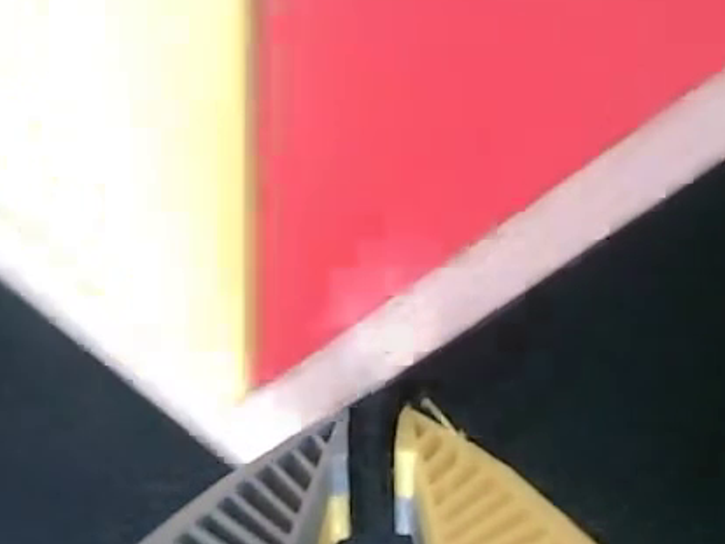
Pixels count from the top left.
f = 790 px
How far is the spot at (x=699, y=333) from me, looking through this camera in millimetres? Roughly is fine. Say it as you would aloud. One hundred nineteen millimetres.
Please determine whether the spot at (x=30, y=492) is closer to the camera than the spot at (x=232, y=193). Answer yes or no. No.
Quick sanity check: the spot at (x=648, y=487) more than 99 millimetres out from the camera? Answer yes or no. Yes.
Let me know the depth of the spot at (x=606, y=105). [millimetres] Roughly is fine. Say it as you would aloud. One hundred three millimetres.
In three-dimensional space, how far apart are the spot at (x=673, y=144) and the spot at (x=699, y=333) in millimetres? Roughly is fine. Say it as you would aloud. Thirty-one millimetres.
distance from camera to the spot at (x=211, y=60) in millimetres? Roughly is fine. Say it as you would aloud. One hundred one millimetres.
